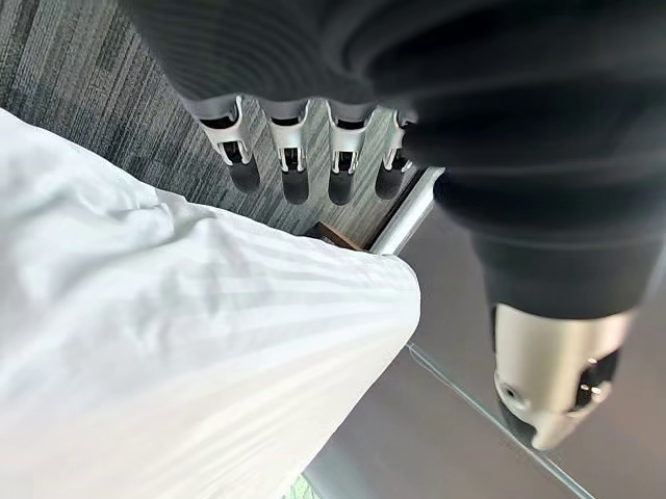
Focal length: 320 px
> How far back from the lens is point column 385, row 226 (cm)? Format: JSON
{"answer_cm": 159.2}
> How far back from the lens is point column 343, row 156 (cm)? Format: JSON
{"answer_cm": 16.7}
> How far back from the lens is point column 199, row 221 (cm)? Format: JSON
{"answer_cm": 36.9}
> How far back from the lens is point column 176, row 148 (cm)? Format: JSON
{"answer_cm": 78.0}
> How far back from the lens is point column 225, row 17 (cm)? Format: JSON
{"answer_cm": 6.0}
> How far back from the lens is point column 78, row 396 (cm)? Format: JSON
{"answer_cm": 21.2}
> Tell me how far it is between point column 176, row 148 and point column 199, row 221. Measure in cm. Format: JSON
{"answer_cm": 52.6}
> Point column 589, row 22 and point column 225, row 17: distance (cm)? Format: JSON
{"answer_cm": 5.8}
